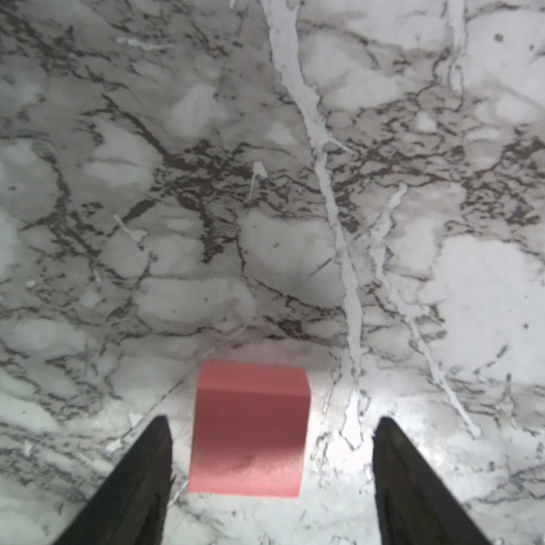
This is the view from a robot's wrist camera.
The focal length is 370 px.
> In the real world, how wide is the pink block at (252, 401) (centimeters)? No need to be exact.
3 cm.
> what depth is the pink block at (252, 401) at
[centimeters] No need to be exact.
10 cm.
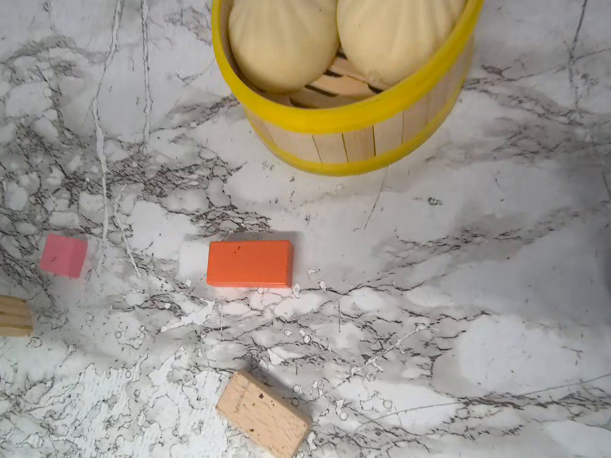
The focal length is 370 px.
> In the real world, how wide is the small tan block at (268, 419) (centimeters)? No need to be exact.
3 cm.
> what depth is the small tan block at (268, 419) at
[centimeters] No need to be exact.
24 cm.
